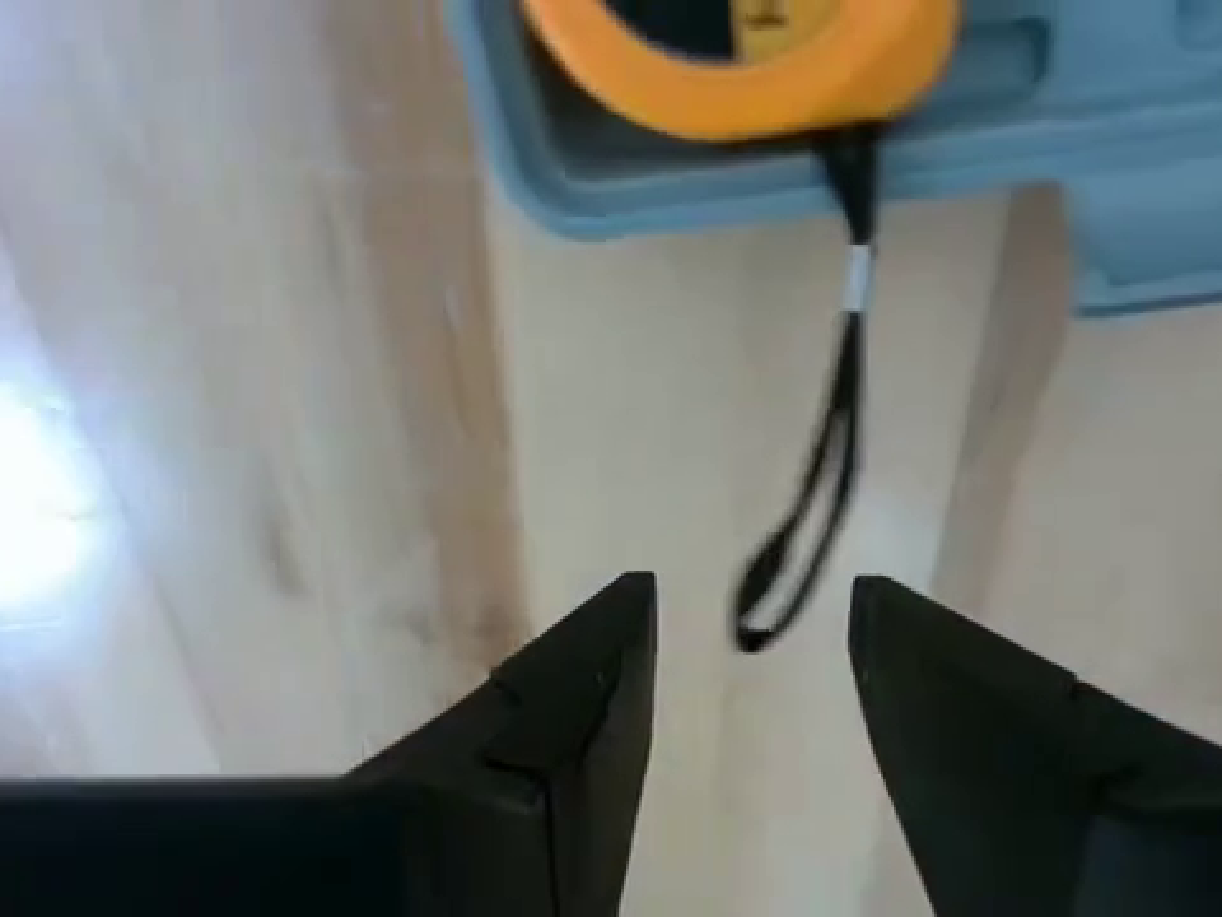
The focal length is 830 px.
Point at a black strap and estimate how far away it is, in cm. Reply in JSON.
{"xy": [849, 149], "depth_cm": 11.6}
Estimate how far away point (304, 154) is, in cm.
14.4
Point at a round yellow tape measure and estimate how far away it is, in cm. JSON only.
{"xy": [836, 62], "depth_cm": 10.6}
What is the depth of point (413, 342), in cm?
16.2
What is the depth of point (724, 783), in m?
0.228
